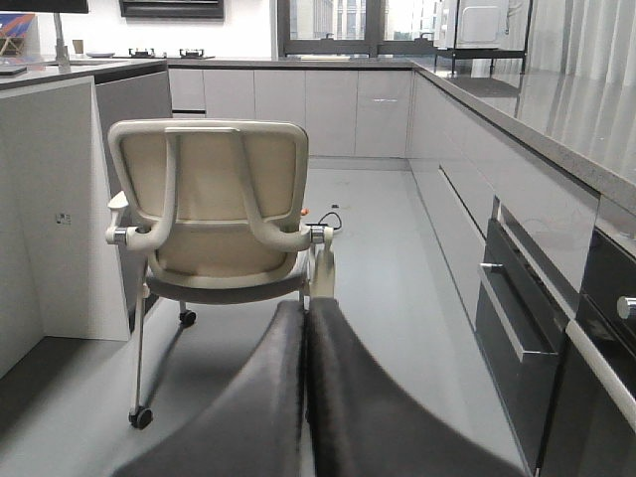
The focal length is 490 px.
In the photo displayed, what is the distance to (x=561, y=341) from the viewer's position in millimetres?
910

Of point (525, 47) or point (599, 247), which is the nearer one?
point (599, 247)

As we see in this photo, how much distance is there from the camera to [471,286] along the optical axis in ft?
5.611

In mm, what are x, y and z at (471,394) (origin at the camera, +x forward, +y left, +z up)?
(1449, -484, -518)

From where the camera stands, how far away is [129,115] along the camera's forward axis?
1.657 metres

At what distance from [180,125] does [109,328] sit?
3.355ft

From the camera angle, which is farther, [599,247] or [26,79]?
[26,79]

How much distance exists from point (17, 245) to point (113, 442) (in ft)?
2.370

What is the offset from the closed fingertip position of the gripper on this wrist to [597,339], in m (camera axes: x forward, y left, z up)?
(0.651, -0.455, -0.160)

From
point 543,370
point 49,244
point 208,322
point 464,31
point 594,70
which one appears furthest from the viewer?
point 464,31

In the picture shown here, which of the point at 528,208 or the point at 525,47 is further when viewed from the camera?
the point at 525,47

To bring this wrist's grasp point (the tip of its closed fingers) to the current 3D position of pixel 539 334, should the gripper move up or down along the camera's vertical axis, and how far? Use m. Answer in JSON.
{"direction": "down", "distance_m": 0.212}

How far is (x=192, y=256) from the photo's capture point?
1.191 meters

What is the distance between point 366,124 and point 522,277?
2707 millimetres

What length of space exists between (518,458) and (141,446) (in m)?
0.949

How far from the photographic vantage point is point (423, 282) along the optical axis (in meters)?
2.082

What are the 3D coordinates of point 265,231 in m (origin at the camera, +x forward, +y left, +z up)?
(1.112, 0.092, -0.031)

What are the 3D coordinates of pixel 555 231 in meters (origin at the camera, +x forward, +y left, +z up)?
(0.952, -0.480, -0.026)

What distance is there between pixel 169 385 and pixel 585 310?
117.3 centimetres

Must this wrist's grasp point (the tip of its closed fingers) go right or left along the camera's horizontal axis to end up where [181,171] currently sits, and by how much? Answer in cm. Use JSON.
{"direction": "left", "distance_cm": 26.9}

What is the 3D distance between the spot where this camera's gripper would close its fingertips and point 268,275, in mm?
1112

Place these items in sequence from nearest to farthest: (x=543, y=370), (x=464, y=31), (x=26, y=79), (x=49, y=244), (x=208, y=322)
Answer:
1. (x=543, y=370)
2. (x=26, y=79)
3. (x=49, y=244)
4. (x=208, y=322)
5. (x=464, y=31)

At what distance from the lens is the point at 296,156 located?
1068 mm

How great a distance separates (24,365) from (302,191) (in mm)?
1160

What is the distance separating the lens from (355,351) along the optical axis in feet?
0.304

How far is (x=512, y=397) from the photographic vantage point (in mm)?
1249

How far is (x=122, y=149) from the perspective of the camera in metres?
1.062
